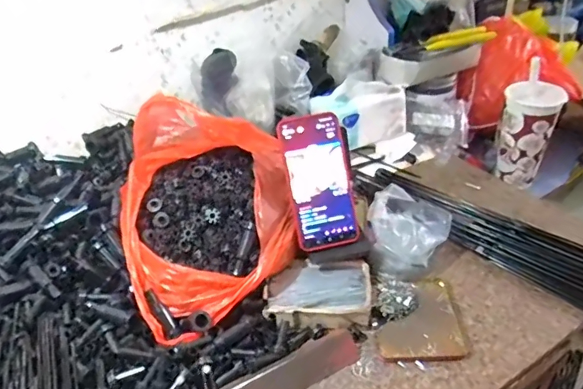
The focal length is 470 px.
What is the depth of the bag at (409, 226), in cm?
63.3
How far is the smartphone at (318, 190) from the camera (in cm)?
59.1
